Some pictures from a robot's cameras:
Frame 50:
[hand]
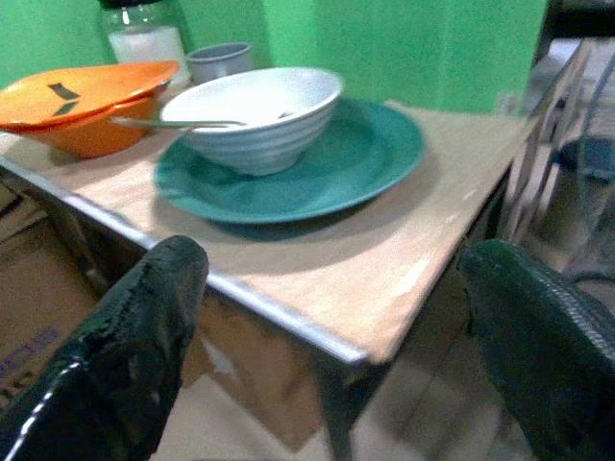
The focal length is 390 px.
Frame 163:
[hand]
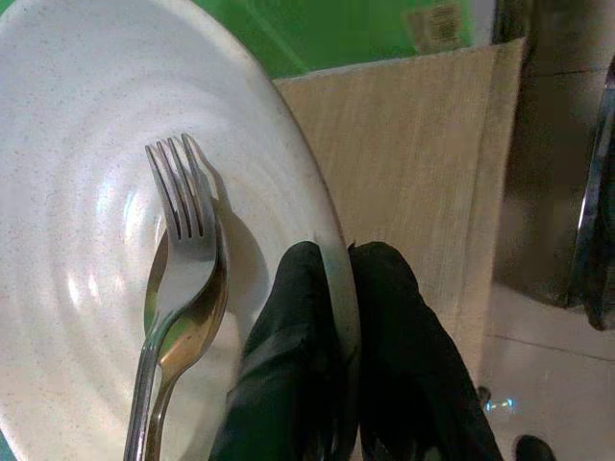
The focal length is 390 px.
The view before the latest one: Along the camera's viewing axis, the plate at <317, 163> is thirty-five centimetres out.
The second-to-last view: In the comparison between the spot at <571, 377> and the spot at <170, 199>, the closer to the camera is the spot at <571, 377>.
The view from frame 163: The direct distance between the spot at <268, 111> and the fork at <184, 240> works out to nine centimetres.
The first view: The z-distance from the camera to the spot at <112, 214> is thirty-four centimetres.
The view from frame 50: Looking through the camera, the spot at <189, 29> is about sixty-three centimetres away.
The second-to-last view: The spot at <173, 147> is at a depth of thirty-six centimetres.
